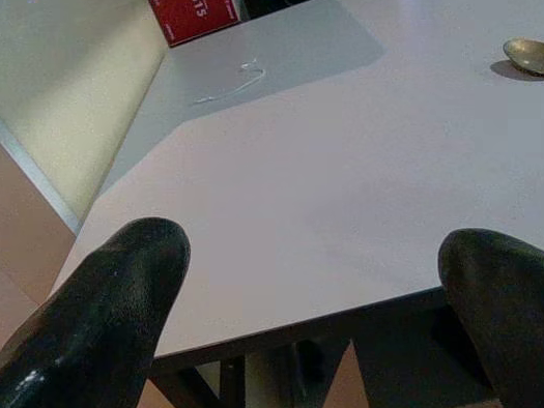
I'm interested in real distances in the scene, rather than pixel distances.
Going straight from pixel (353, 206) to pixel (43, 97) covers 308 millimetres.
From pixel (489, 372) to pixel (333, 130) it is 297 millimetres.
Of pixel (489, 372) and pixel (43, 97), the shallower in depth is pixel (489, 372).
